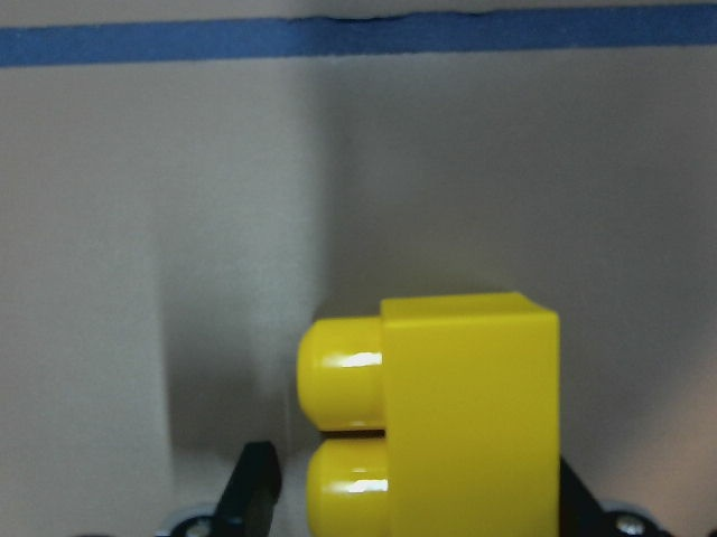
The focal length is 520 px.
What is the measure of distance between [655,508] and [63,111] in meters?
0.206

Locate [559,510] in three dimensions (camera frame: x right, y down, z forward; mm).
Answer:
(46, 57, 122)

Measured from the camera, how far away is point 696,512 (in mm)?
154

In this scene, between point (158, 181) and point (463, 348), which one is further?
point (158, 181)

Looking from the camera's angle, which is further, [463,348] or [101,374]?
[101,374]

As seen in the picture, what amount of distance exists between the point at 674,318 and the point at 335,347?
0.320 feet

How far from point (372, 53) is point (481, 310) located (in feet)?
0.244

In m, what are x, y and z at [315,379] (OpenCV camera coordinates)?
(-0.012, 0.028, 0.130)

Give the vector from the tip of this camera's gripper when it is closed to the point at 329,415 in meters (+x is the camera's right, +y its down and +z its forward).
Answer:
(-0.020, -0.021, -0.029)

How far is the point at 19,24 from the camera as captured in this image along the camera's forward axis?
13.9cm

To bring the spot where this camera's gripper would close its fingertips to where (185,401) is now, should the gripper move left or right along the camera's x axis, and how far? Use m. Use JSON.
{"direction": "left", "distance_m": 0.064}

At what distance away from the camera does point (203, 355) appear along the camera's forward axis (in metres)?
0.151

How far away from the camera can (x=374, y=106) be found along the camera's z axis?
0.141m

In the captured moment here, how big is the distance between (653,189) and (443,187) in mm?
58

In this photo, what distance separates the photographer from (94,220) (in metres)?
0.146

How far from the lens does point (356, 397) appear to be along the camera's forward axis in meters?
0.129

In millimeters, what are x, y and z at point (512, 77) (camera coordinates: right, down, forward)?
(40, -51, 140)

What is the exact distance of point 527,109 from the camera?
0.141m

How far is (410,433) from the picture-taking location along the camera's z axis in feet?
0.397

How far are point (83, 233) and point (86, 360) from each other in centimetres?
3.7

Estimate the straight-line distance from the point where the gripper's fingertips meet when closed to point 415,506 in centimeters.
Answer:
3.8

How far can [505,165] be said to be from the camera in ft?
0.469

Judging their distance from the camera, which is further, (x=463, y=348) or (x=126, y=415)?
(x=126, y=415)

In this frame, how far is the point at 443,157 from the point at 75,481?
14.5 centimetres
